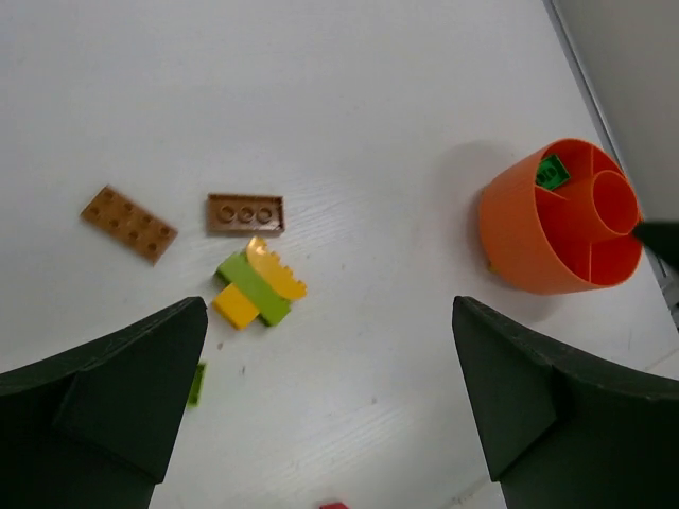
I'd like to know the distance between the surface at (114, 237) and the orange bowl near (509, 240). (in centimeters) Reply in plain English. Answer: My estimate is 34.1 cm.
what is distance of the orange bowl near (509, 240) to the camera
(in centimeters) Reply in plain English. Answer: Roughly 39.3 cm from the viewpoint.
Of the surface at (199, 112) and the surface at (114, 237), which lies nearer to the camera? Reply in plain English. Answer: Closer: the surface at (114, 237)
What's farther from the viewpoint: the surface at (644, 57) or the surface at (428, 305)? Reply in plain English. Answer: The surface at (644, 57) is further away.
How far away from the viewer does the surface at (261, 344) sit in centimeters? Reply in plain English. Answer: The surface at (261, 344) sits about 34.4 cm away.
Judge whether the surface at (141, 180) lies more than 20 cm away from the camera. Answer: Yes.
